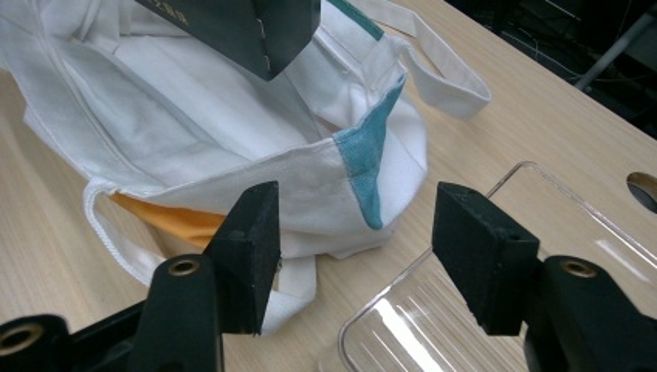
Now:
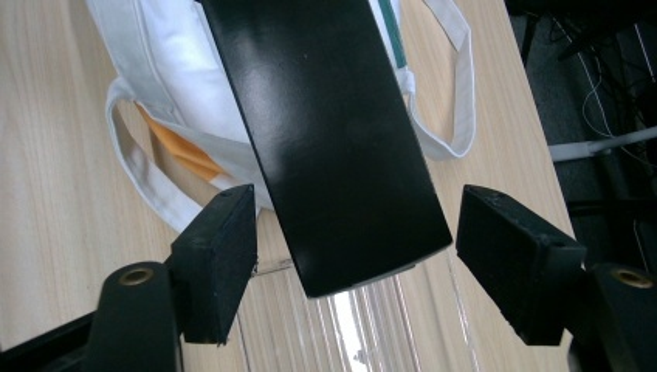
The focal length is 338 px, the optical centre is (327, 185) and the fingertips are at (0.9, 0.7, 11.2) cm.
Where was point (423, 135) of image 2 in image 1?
[441, 87]
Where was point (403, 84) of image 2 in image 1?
[393, 46]
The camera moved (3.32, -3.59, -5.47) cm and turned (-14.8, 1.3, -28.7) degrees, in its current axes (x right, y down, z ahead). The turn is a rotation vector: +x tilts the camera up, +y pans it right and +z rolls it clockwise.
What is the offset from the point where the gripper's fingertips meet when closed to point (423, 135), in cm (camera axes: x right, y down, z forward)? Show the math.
Same point in image 1: (441, 87)
Lens distortion: small
Without the rotation = (441, 87) rotated by (14.8, -1.3, 28.7) degrees = (501, 62)
Shift in x = 501 - 423 = 78 px
Pixels from centre = 501 - 327 = 174 px
Depth = (focal length * move right - pixels from centre * move ahead) / shift = (338 * 3.32 - 174 * (-5.47)) / 78 = (1122.16 - (-951.78)) / 78 = 2073.94 / 78 = 26.6 cm
Right of the camera = (x - centre x) * depth / focal length = (423 - 327) * 26.6 / 338 = 7.6 cm
Down from the camera = (y - centre y) * depth / focal length = (135 - 185) * 26.6 / 338 = -3.9 cm
From the fingertips = (right, down, depth) - fingertips = (7.6, -3.9, 26.6) - (0.9, 0.7, 11.2) = (6.7, -4.6, 15.4) cm
Is that point where the fingertips would close? no
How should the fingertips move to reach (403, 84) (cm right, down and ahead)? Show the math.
Same point in image 1: (393, 46)
Lens distortion: small
Without the rotation = (393, 46) rotated by (14.8, -1.3, 28.7) degrees = (483, -8)
Shift in y = -8 - 84 = -92 px
Pixels from centre = -8 - 185 = -193 px
Depth = (focal length * move down - pixels from centre * move ahead) / shift = (338 * (-3.59) - (-193) * (-5.47)) / (-92) = (-1213.42 - 1055.71) / (-92) = -2269.13 / (-92) = 24.7 cm
Right of the camera = (x - centre x) * depth / focal length = (403 - 327) * 24.7 / 338 = 5.6 cm
Down from the camera = (y - centre y) * depth / focal length = (84 - 185) * 24.7 / 338 = -7.4 cm
From the fingertips = (right, down, depth) - fingertips = (5.6, -7.4, 24.7) - (0.9, 0.7, 11.2) = (4.7, -8.1, 13.5) cm
Is that point where the fingertips would close? no
